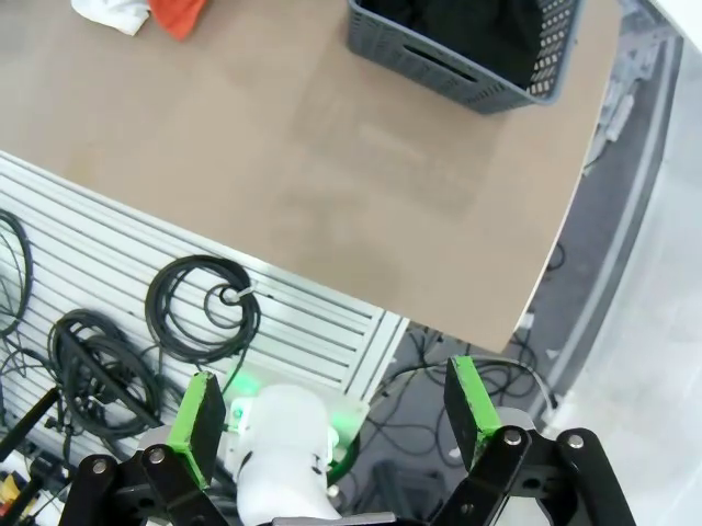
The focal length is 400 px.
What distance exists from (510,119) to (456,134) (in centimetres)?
7.8

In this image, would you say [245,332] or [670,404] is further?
[670,404]

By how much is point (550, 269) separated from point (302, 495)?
4.582ft

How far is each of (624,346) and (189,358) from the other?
1.514 m

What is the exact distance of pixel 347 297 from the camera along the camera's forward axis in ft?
2.001

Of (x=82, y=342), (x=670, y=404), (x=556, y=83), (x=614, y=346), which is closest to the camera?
(x=556, y=83)

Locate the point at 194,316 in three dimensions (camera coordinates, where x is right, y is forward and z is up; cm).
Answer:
(-24.3, 58.9, -6.7)

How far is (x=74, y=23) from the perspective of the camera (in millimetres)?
359

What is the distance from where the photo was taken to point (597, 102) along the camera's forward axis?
0.454m

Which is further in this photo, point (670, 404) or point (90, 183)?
point (670, 404)

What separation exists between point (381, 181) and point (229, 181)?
171 mm

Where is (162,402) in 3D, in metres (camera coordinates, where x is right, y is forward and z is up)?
(-0.317, 0.599, -0.218)

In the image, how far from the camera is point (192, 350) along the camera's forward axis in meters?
0.594

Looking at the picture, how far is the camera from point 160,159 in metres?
0.414

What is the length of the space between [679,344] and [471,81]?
1320mm

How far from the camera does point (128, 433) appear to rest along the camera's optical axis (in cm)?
59.1

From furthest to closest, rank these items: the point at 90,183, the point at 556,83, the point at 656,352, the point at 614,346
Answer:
the point at 614,346 → the point at 656,352 → the point at 90,183 → the point at 556,83

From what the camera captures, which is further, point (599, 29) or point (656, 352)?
point (656, 352)

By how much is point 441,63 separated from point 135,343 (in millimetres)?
603

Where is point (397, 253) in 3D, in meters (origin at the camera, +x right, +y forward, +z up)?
(0.054, 0.464, 0.023)

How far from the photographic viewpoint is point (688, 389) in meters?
0.938

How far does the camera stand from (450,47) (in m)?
0.350

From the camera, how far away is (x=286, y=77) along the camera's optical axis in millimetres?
412
